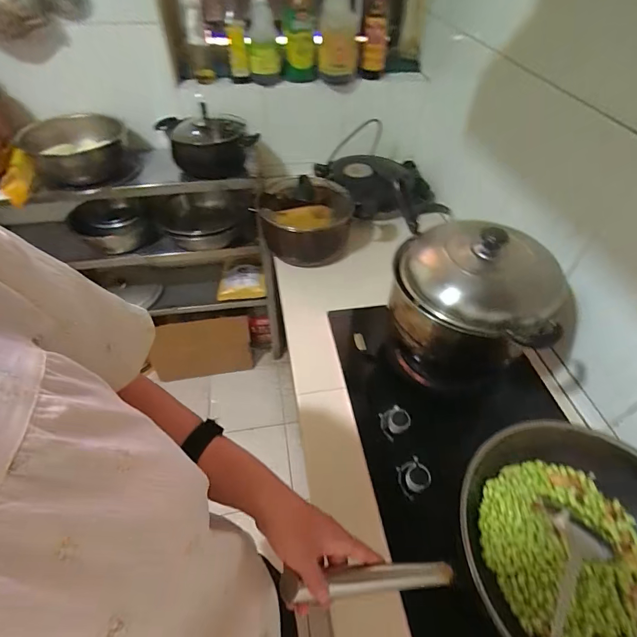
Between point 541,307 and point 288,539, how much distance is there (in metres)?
0.541

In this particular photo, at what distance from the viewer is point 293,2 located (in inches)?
37.98

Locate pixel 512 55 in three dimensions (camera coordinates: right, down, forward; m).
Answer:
(0.433, -0.588, 0.855)

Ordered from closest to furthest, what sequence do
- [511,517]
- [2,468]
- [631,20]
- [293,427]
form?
1. [2,468]
2. [511,517]
3. [631,20]
4. [293,427]

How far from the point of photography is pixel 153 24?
964 millimetres

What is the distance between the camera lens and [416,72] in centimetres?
118.0

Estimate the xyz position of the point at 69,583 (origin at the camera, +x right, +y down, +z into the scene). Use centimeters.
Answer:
(-11.0, 11.6, 16.8)

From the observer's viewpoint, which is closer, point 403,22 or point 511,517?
point 511,517

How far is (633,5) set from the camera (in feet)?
2.484

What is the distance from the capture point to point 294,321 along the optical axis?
934mm

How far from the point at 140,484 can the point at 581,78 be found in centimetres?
118.9

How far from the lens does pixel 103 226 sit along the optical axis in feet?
3.682

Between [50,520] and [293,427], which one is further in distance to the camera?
[293,427]

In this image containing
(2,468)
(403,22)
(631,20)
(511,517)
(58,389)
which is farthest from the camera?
(403,22)

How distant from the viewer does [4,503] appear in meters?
0.161

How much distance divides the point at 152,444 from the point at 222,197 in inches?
42.33

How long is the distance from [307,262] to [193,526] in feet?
2.659

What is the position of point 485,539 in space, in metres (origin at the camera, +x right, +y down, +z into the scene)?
(0.227, 0.301, 0.521)

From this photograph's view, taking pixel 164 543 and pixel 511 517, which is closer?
pixel 164 543

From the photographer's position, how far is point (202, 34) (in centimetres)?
103.1

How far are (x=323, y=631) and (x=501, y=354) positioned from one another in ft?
2.966

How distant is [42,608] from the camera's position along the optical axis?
158 mm

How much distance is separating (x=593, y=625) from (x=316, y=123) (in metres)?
1.177
